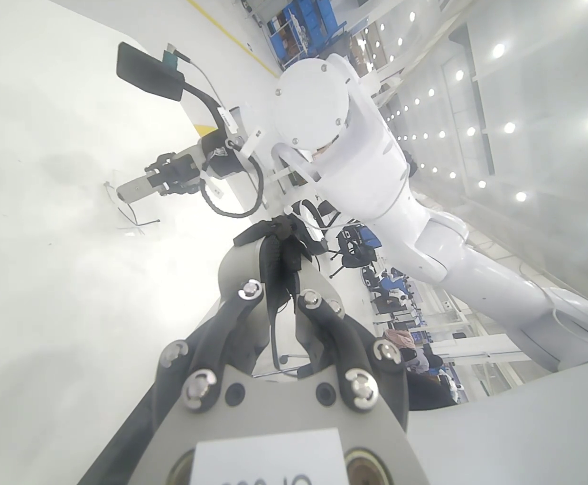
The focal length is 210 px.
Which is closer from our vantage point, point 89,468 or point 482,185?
point 89,468

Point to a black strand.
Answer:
(275, 327)

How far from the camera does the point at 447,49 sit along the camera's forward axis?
4.78 meters

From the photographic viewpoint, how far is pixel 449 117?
5.31 meters

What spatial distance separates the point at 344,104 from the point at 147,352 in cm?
41.6

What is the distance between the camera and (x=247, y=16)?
401.2cm

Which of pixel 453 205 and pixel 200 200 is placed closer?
pixel 200 200

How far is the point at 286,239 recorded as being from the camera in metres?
0.13

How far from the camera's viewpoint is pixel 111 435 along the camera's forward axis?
247mm

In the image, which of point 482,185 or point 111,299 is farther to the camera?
point 482,185

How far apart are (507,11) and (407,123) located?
2.59 meters

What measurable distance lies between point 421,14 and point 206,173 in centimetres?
713.4

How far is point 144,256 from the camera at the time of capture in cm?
35.3

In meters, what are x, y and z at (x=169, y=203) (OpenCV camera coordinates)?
(-0.261, -0.082, 0.432)

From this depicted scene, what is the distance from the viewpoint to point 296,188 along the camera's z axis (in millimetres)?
3347

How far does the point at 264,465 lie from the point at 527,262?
6835 millimetres

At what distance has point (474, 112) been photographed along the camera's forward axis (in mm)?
4723

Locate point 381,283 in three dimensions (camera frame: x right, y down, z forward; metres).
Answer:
(1.939, 0.910, 4.814)
